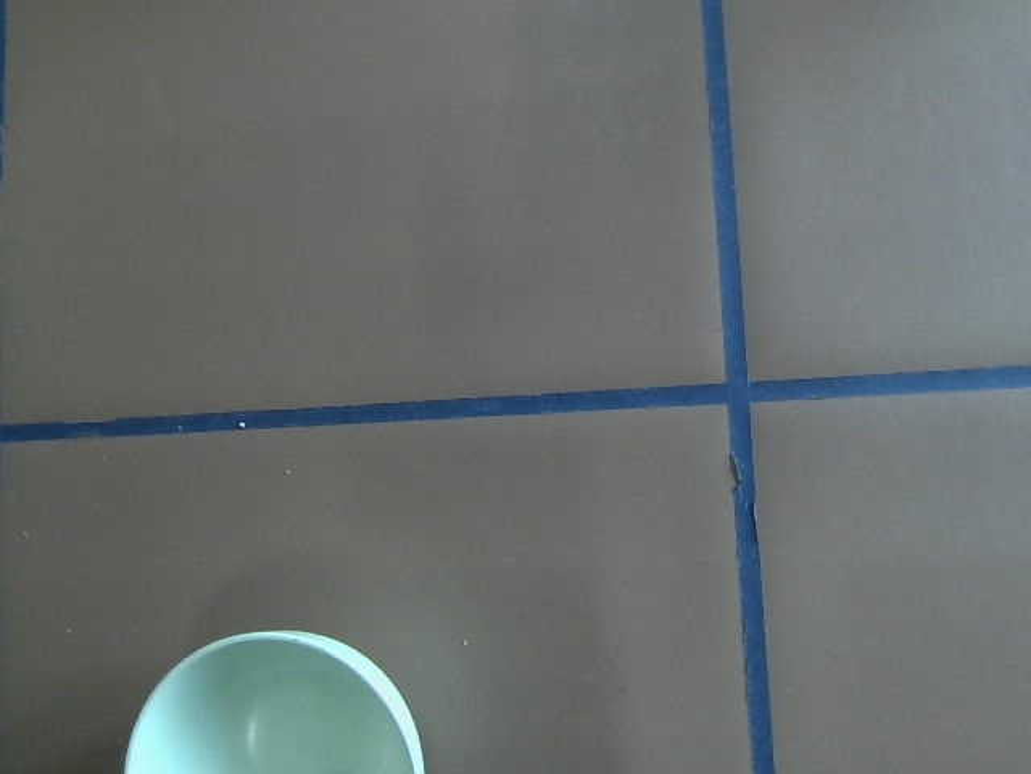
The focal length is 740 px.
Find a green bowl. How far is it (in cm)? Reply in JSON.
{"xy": [263, 702], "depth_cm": 36.7}
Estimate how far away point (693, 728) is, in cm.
35.0
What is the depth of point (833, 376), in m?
0.350
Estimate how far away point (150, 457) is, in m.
0.395
